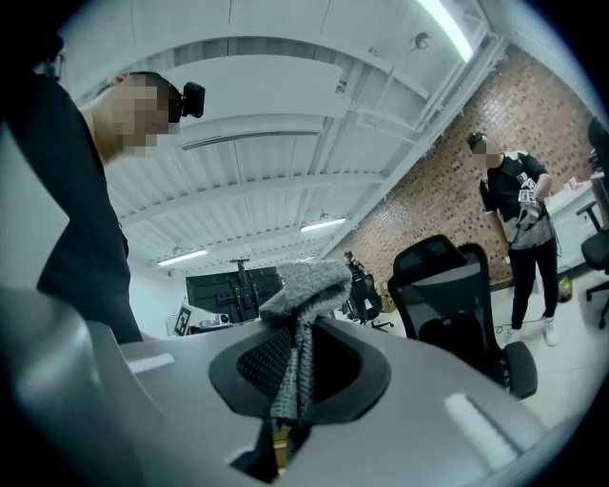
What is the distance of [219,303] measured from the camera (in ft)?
4.387

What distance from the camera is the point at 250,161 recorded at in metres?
1.693

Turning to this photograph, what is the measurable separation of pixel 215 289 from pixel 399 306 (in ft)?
5.513

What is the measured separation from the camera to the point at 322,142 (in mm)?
1757

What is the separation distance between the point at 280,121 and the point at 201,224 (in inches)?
90.12

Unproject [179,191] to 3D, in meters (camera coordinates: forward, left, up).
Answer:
(1.609, 1.801, 0.740)

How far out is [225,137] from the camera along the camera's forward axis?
106.1cm

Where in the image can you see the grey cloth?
[307,284]

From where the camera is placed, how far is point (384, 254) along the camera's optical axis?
331.4 centimetres

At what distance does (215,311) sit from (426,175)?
370.3 centimetres

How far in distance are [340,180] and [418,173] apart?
149.5cm

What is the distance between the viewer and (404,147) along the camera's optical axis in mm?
2101

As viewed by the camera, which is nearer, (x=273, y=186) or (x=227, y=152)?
(x=227, y=152)

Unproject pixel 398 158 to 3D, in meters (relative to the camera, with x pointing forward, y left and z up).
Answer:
(2.335, -1.841, 1.692)

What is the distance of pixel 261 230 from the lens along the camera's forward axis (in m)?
3.409

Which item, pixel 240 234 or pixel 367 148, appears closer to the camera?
pixel 367 148

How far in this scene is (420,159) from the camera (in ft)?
6.506

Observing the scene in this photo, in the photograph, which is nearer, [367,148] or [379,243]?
[367,148]
